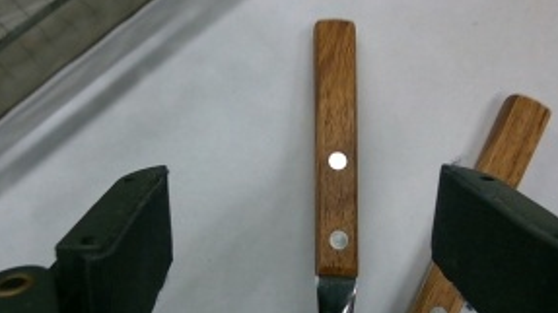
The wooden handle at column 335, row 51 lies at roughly six inches from the camera.
